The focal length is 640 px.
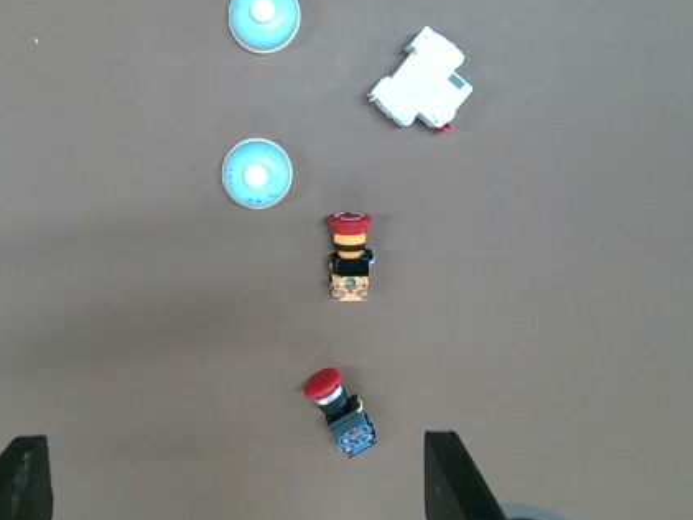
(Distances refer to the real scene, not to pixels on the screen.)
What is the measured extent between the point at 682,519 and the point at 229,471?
0.450 meters

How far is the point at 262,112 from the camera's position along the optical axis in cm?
56.7

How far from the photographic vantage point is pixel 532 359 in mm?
636

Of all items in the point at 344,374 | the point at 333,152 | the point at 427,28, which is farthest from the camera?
the point at 344,374

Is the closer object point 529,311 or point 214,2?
point 214,2

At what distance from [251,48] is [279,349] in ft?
0.922

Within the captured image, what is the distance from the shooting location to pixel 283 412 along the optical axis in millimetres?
627

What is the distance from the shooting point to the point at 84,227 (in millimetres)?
574

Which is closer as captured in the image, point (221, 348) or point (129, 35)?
point (129, 35)

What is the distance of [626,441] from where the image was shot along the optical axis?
662 millimetres

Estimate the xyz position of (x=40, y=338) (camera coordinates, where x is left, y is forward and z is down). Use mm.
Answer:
(295, 592, 76)

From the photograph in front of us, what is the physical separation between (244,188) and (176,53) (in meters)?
0.138

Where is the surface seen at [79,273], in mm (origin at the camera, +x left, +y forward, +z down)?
(253, 583, 14)

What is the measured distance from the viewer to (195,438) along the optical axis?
2.052 feet

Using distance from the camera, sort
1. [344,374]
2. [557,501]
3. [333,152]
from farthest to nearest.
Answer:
[557,501] → [344,374] → [333,152]

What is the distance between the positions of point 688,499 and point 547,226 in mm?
313

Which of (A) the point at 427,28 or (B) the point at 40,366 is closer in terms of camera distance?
(A) the point at 427,28

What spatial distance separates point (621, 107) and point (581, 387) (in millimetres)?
266

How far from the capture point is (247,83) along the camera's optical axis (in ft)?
1.840

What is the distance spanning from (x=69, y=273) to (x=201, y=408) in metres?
0.182

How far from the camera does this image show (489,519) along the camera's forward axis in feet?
0.397

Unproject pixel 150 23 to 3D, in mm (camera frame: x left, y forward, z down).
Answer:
(176, 543, -212)

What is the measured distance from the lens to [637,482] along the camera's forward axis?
672 mm
